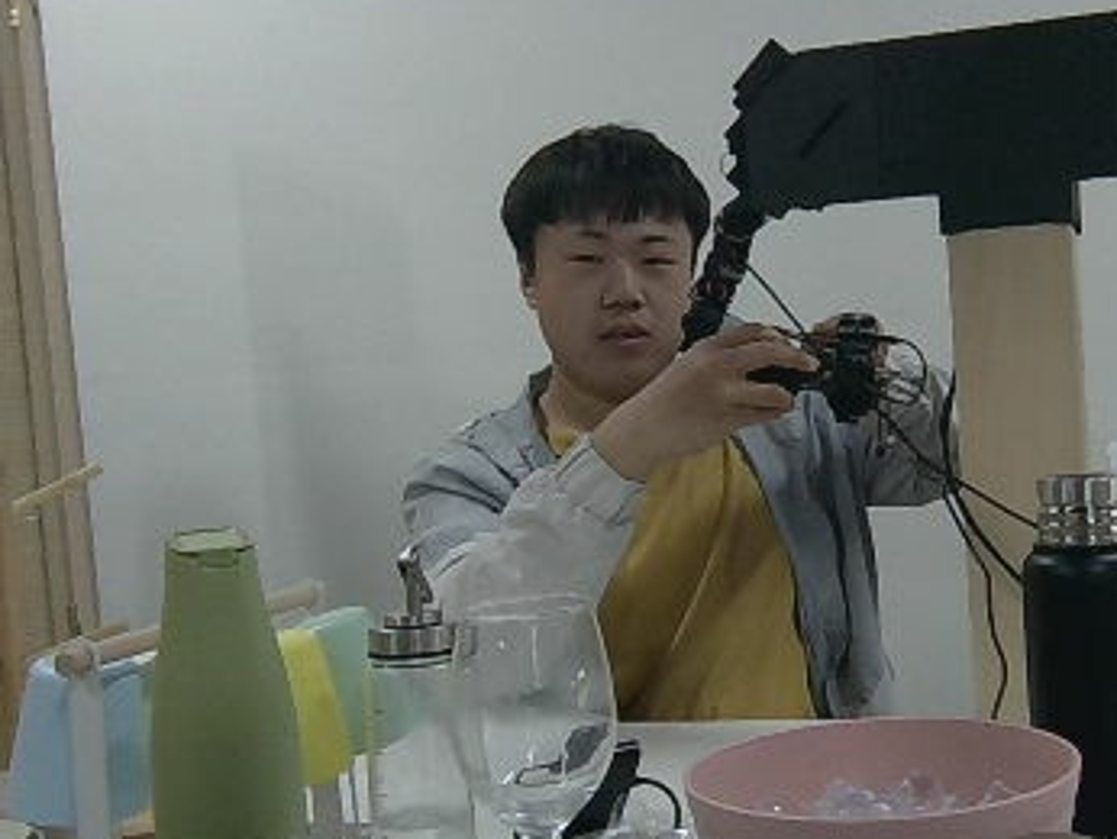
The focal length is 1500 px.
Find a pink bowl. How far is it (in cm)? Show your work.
Position in the image: (763, 772)
Edge pixels: (686, 788), (1076, 788)
Span in the image = 1076 - 686 = 390 px
Real span: about 19.4 cm
Distance from the camera = focal length * real span / span in the image = 1500 * 19.4 / 390 = 74.6 cm
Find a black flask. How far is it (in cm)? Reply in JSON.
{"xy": [1086, 572], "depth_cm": 81.5}
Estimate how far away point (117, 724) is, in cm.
82.0
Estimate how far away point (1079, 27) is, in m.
1.10
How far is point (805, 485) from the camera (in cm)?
145.8
